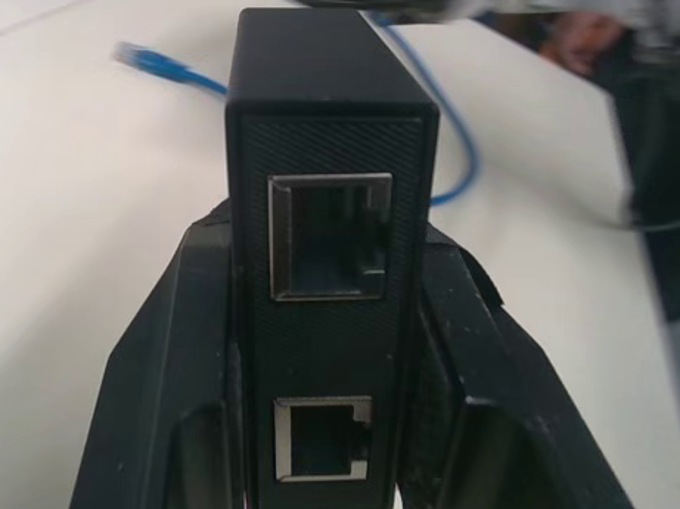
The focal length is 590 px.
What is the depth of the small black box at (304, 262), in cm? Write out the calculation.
True size ≈ 2.0 cm
Edges: (233, 262), (419, 262)
Apparent size = 419 - 233 = 186 px
Depth = focal length · true size / apparent size = 590 · 2.0 / 186 = 6.3 cm
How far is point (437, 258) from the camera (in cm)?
7.6
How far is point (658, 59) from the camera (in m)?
0.298
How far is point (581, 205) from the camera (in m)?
0.399
